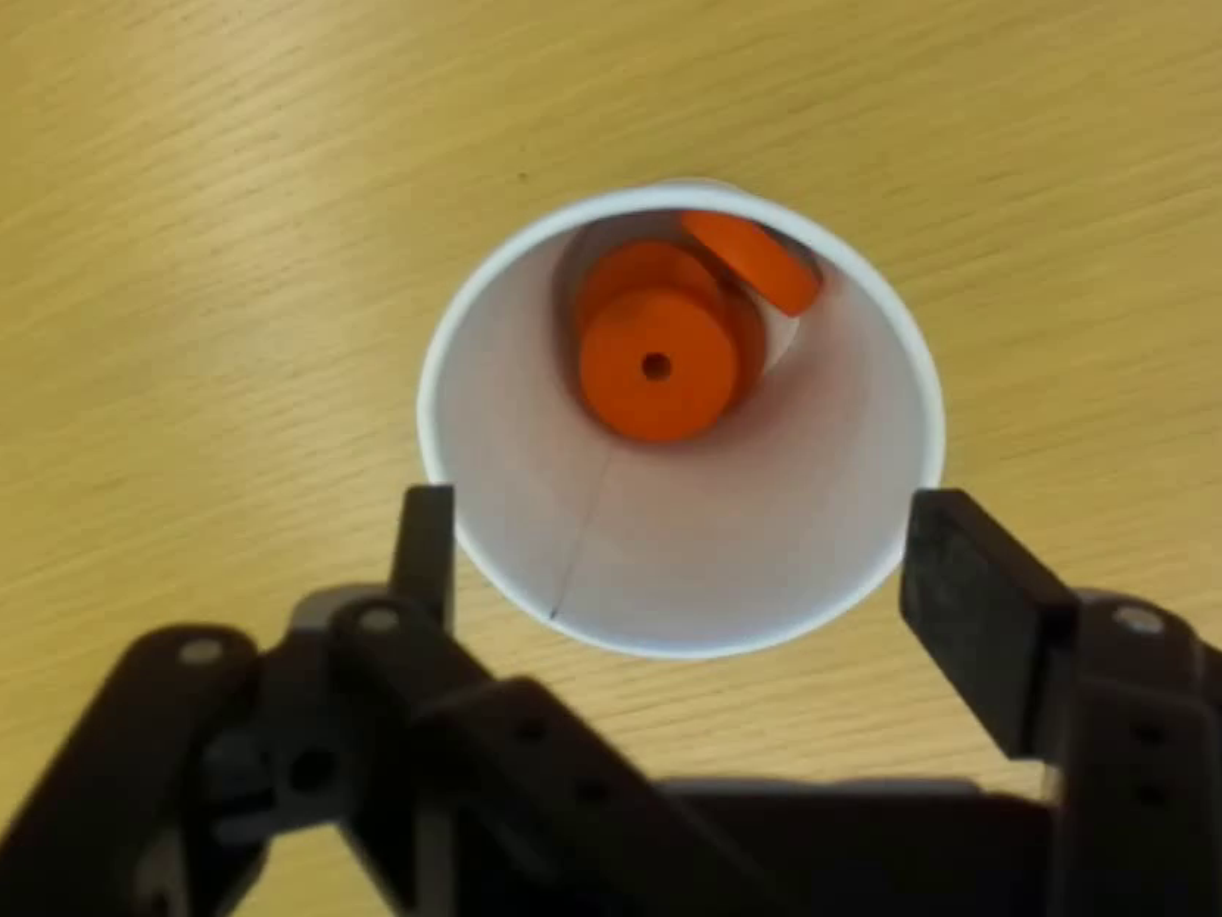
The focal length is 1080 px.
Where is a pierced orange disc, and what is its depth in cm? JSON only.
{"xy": [648, 264], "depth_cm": 25.7}
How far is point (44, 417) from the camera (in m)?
0.343
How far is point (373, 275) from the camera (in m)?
0.305
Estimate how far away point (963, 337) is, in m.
0.278
